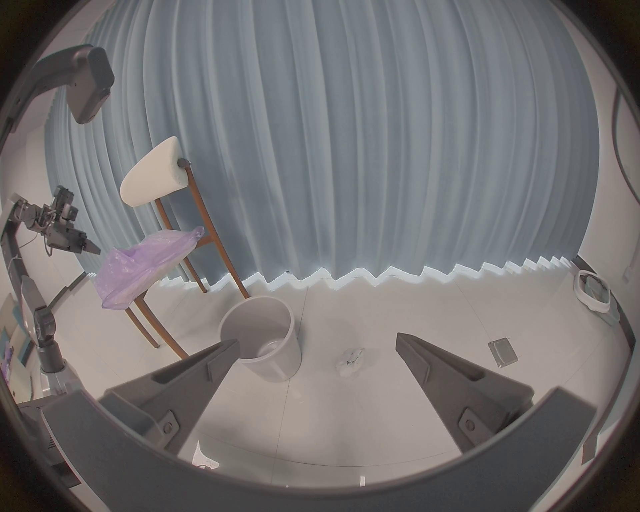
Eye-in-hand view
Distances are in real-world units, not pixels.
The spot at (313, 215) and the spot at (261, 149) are 0.344 m apart.
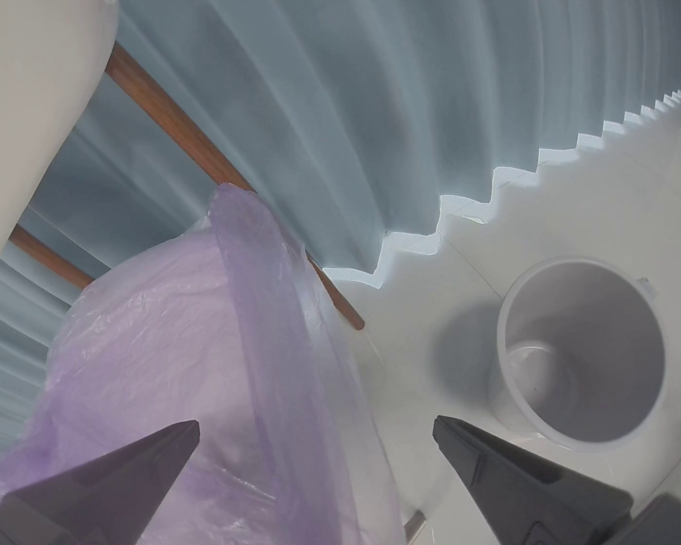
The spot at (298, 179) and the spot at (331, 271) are 0.327 m apart.
